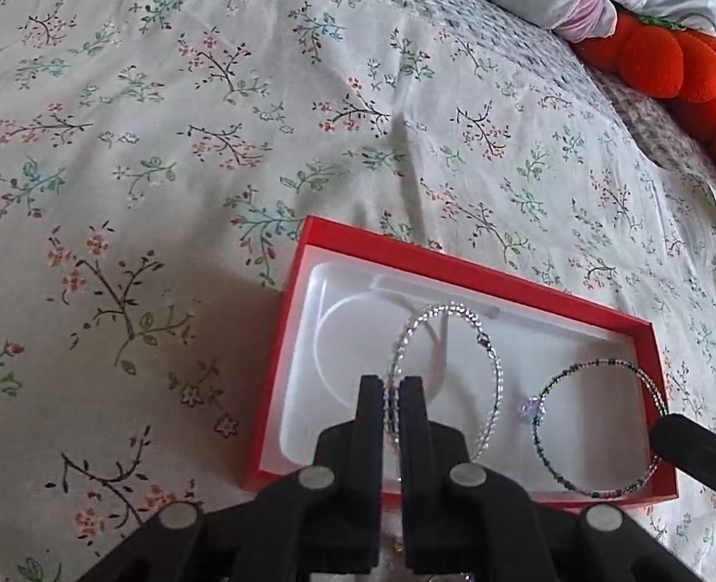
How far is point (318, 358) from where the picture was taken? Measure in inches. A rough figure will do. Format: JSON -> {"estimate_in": 6}
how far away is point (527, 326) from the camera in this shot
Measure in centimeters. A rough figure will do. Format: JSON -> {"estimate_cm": 18}
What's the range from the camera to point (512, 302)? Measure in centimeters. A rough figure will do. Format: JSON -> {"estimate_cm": 18}
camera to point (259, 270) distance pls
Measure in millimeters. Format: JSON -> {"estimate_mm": 198}
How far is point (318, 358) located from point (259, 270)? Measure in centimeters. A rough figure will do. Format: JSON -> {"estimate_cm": 6}
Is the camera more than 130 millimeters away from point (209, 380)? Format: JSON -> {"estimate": true}
